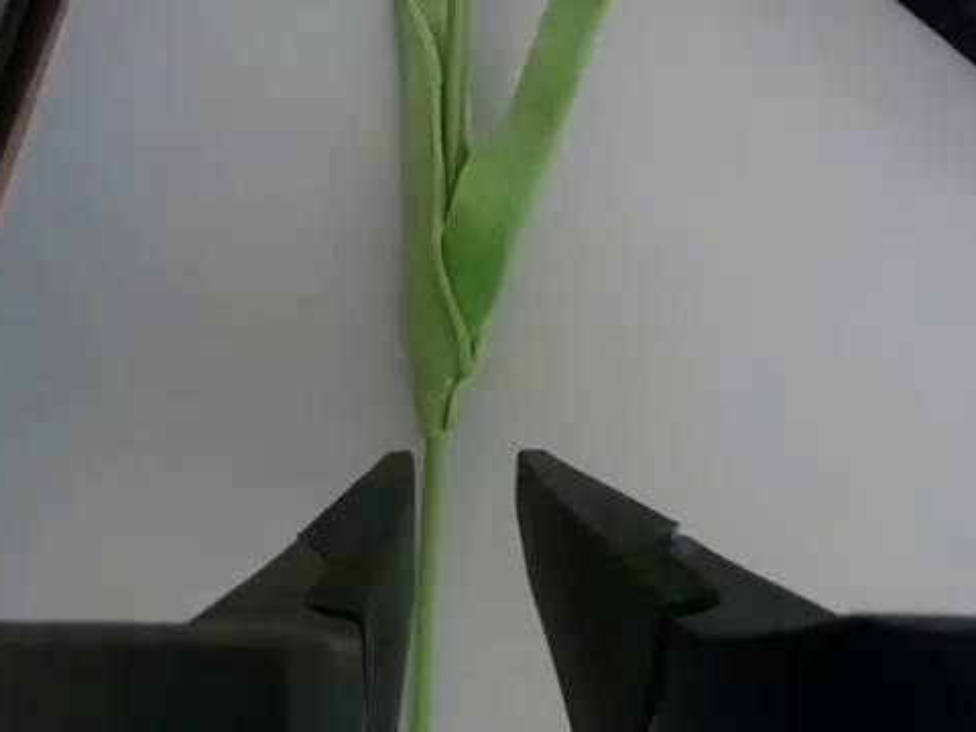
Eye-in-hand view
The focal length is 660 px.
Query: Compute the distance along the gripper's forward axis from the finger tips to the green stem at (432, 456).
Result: 4.3cm.
